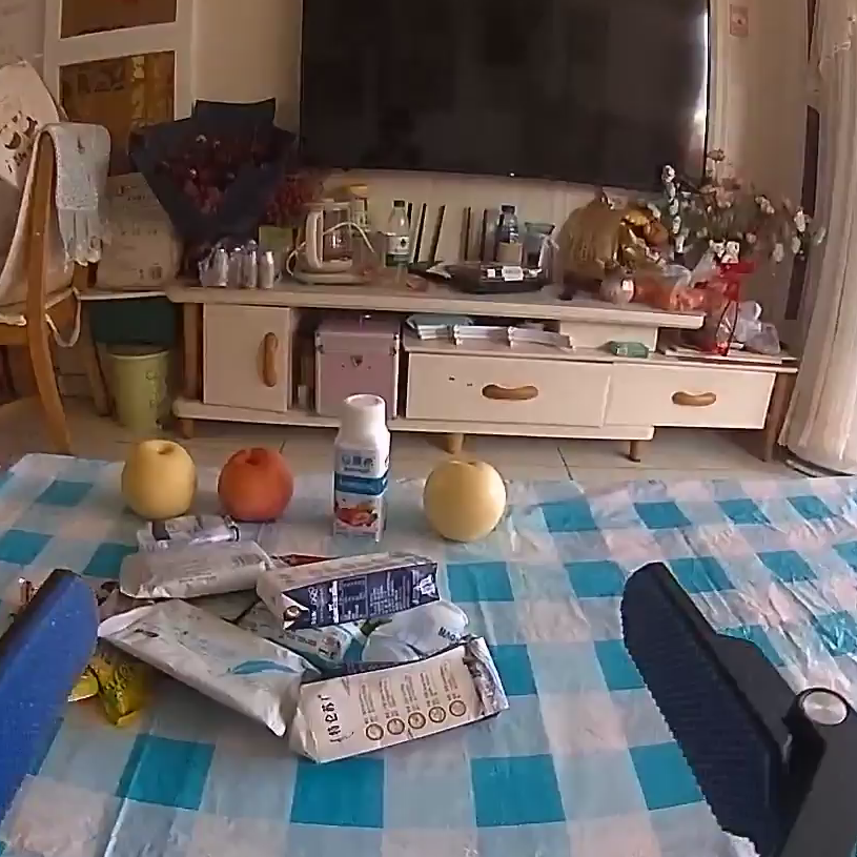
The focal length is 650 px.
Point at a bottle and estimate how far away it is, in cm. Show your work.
Position in the image: (361, 444)
Edge pixels: (357, 536), (365, 395)
Size in the image = √((365 - 357)² + (536 - 395)²) = 141 px
Actual size ≈ 13.7 cm
Distance from the camera = focal length · actual size / size in the image = 650 · 13.7 / 141 = 63.2 cm
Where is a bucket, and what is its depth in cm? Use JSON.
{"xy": [139, 373], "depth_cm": 180.2}
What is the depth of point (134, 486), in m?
0.61
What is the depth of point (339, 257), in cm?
172.0
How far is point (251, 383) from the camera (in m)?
1.74
